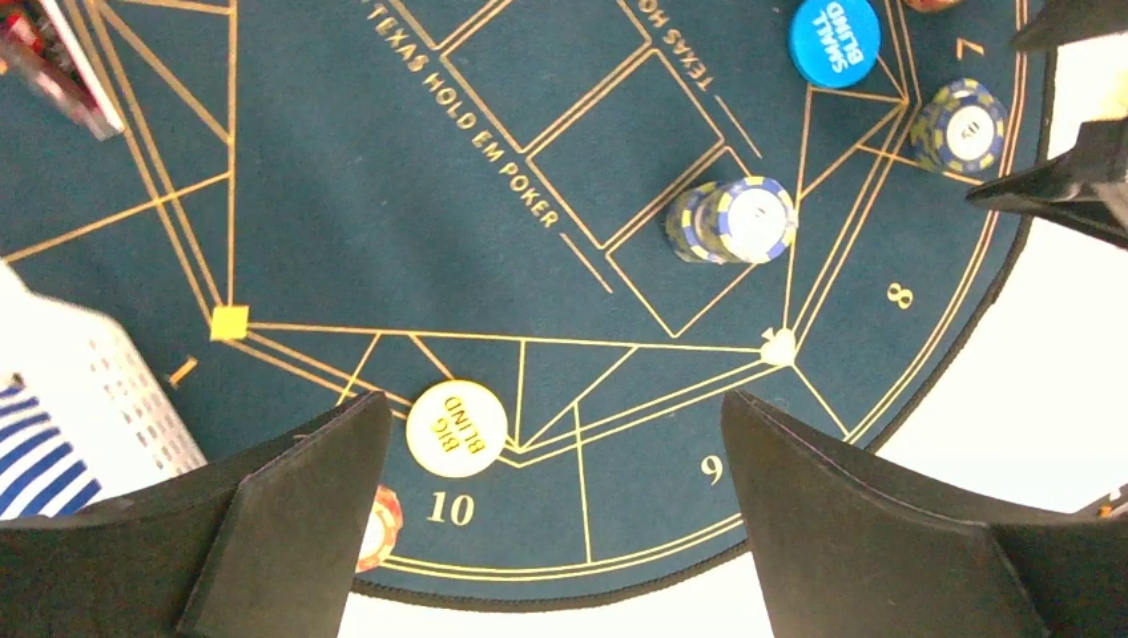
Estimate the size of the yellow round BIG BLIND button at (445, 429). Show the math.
True size: about 5.0 cm
Edge pixels: (406, 429), (506, 429)
Apparent size = 506 - 406 = 100 px
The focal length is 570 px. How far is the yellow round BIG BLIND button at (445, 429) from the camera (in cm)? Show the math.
Depth = focal length * true size / apparent size = 570 * 5.0 / 100 = 28.5 cm
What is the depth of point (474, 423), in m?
0.294
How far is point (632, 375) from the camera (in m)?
0.311
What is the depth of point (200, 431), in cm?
27.8
